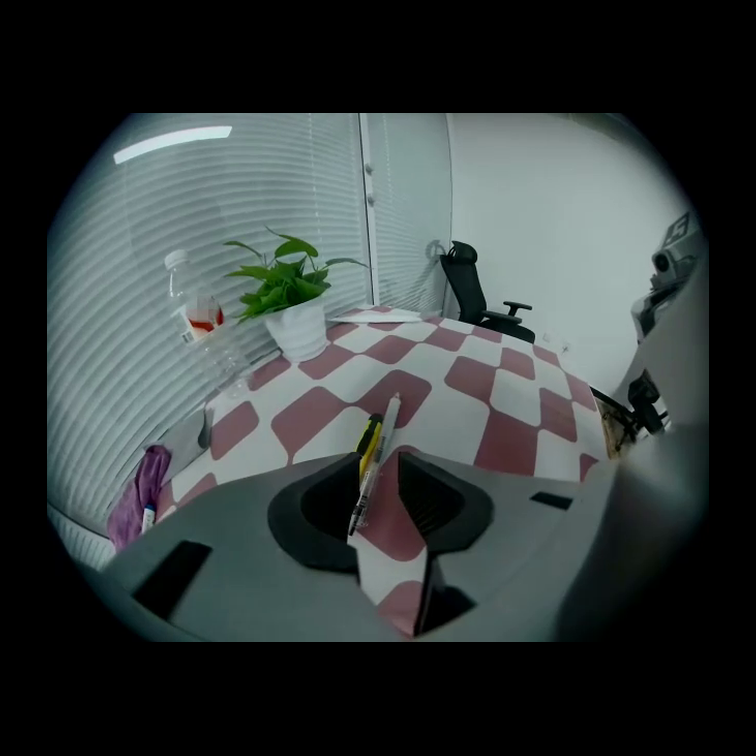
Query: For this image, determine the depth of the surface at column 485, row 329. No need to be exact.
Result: 315 mm
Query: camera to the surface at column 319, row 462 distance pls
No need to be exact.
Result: 79 mm
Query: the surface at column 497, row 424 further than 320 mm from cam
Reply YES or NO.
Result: NO
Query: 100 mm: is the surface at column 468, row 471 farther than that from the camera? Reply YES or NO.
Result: NO
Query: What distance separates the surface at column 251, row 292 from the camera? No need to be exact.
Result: 237 mm
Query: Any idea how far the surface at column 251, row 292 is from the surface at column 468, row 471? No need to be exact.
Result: 407 mm
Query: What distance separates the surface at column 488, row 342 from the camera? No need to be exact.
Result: 270 mm
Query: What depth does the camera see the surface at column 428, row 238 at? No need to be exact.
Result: 726 mm
